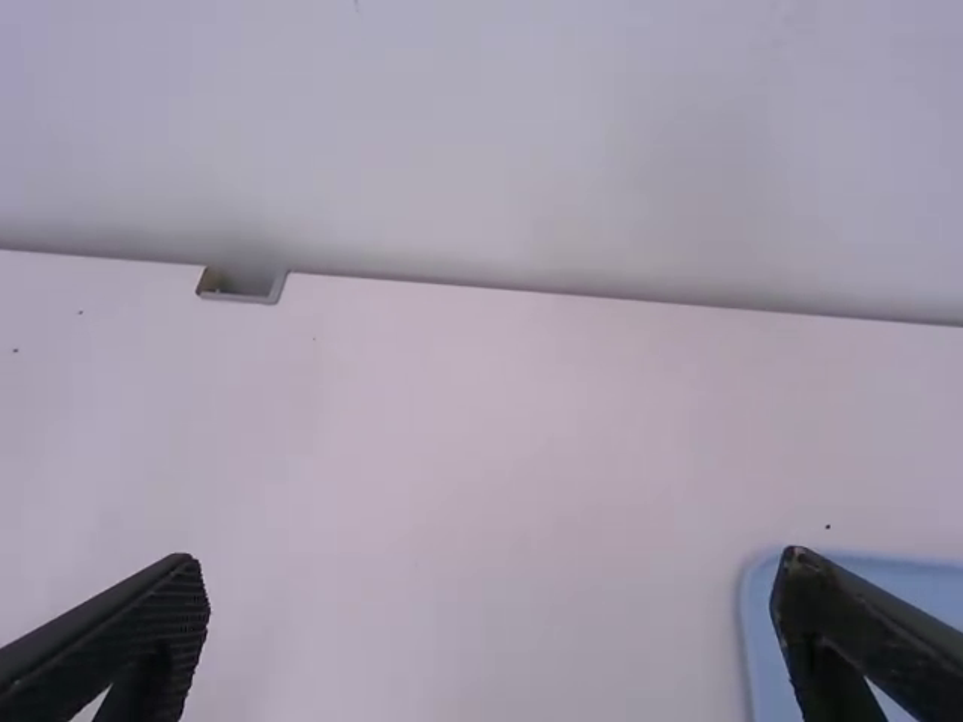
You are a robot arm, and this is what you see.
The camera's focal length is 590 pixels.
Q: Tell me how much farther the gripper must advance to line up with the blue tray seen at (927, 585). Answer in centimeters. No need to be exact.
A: ~18 cm
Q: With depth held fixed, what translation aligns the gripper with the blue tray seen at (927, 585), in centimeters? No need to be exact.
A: right by 26 cm and down by 19 cm
